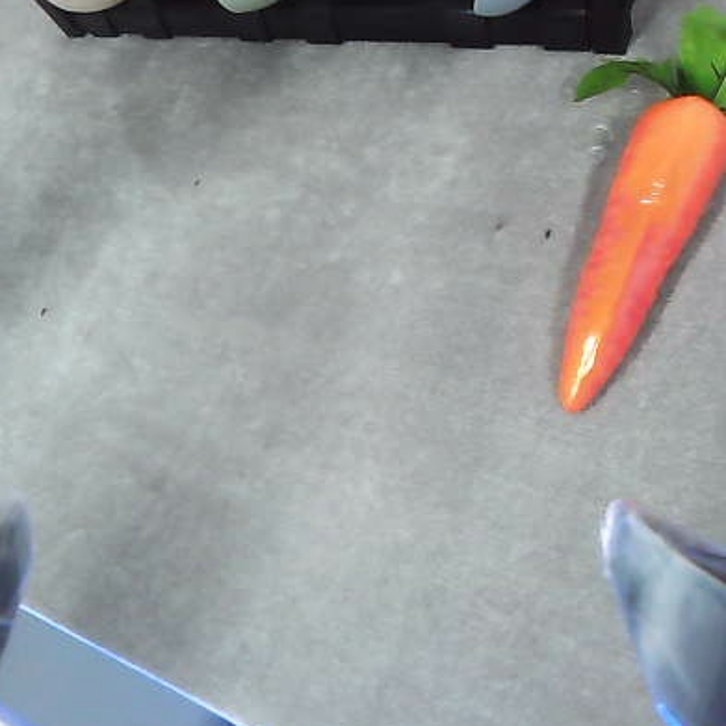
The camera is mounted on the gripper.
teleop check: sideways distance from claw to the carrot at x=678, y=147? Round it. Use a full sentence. The horizontal offset in the image from the tool tip to the carrot at x=678, y=147 is 0.15 metres right.
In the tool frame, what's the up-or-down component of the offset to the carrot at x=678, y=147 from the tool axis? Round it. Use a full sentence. Viewed through the wrist-mounted camera, the carrot at x=678, y=147 is displaced vertically from the gripper's boresight by 0.03 metres up.
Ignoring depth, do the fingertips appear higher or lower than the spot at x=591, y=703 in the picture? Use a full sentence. In the picture, the fingertips appear higher than the spot at x=591, y=703.
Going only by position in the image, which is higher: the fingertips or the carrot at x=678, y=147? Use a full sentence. In the image, the carrot at x=678, y=147 appears higher than the fingertips.
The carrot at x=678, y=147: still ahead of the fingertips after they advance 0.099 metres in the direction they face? yep
